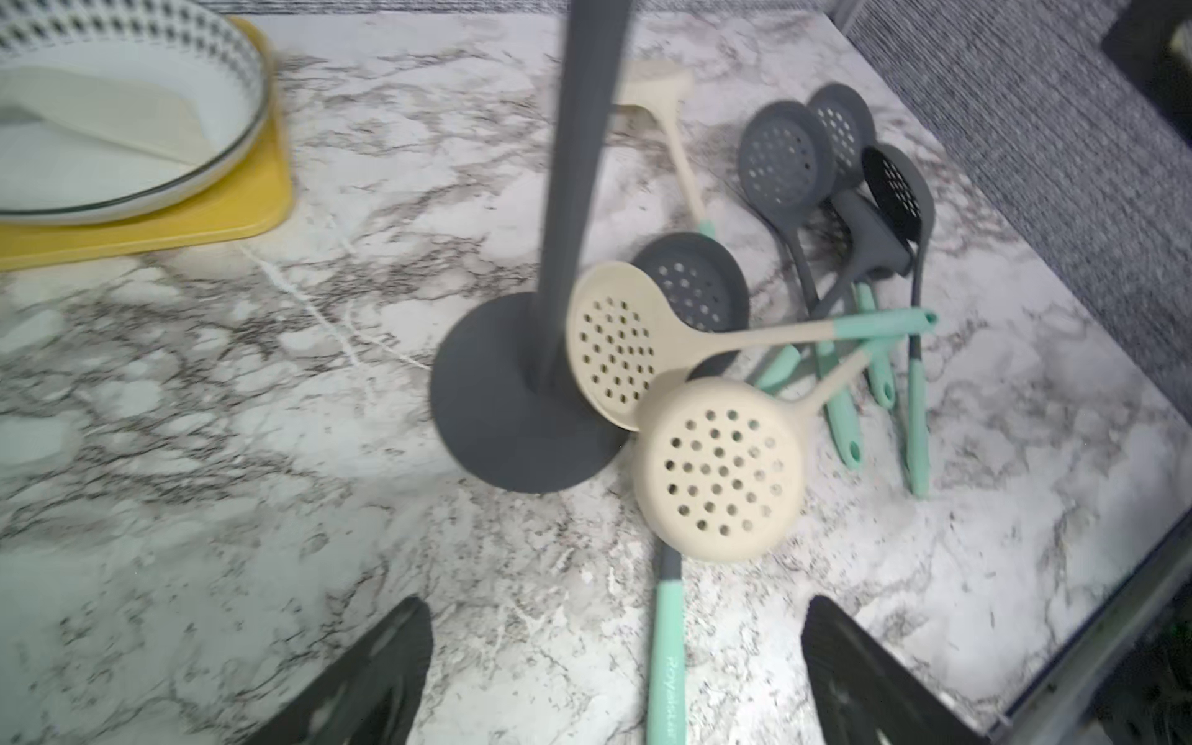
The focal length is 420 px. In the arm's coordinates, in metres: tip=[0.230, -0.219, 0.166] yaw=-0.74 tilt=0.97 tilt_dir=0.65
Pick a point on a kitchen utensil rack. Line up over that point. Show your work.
Kitchen utensil rack: at (490, 414)
Where the gripper would land: (538, 610)
Gap right in the image ≈ -0.039 m
Gap up in the image ≈ 0.104 m
Image right, in the arm's axes = (cos(yaw), sin(yaw)) = (cos(-0.74), sin(-0.74)) = (0.738, -0.674)
Image up, in the arm's axes = (-sin(yaw), cos(yaw)) = (0.674, 0.738)
Move = gap right × image right + gap up × image up = -0.039 × (0.738, -0.674) + 0.104 × (0.674, 0.738) = (0.041, 0.103) m
New position = tip + move = (0.230, -0.219) + (0.041, 0.103) = (0.271, -0.116) m
Distance to move = √(0.041² + 0.103²) = 0.111 m
Lined up before moving (within 0.02 m)? 0.111 ≥ 0.02, so no
